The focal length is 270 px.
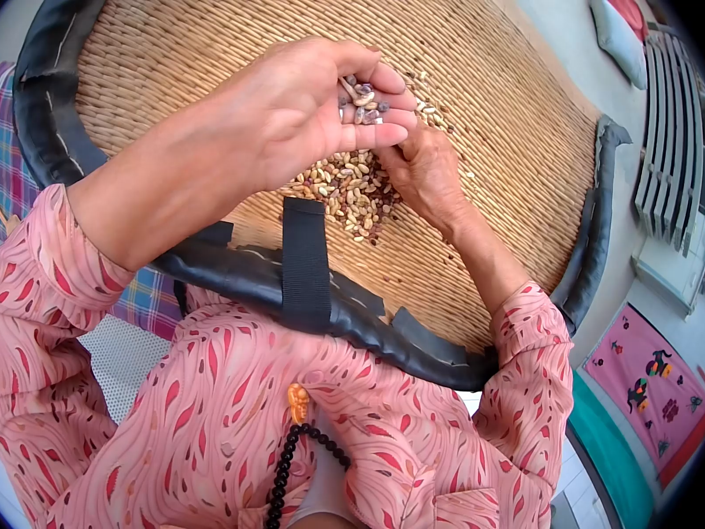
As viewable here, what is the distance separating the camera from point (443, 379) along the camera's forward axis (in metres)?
0.23

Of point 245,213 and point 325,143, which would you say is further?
point 245,213

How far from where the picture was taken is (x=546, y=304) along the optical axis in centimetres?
20.8

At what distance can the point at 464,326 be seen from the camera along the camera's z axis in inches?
13.23

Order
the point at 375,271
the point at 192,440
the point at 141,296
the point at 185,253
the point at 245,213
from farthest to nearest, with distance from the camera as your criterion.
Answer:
the point at 141,296, the point at 375,271, the point at 245,213, the point at 185,253, the point at 192,440

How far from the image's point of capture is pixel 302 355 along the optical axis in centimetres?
18.1

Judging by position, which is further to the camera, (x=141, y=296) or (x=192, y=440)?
(x=141, y=296)

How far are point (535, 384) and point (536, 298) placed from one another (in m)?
0.08

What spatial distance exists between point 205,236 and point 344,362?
0.442 feet

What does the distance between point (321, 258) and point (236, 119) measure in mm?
118

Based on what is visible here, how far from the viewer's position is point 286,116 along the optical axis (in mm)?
93

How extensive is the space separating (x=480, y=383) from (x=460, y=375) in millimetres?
35

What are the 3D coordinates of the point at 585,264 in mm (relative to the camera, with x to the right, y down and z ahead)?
(343, 1, 287)

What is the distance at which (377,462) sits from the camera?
0.367 feet

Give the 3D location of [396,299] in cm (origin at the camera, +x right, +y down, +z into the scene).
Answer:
(5.5, 4.3, 33.4)

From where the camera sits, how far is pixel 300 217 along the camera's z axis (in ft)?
0.62

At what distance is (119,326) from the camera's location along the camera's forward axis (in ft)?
1.39

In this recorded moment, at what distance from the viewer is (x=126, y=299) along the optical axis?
38.9 centimetres

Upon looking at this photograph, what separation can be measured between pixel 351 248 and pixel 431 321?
141 millimetres

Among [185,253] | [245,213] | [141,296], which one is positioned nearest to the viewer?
[185,253]

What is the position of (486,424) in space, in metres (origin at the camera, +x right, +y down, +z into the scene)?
(0.139, 0.160, 0.216)

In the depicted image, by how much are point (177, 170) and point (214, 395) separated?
0.12 m

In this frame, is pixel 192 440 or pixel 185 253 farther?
pixel 185 253
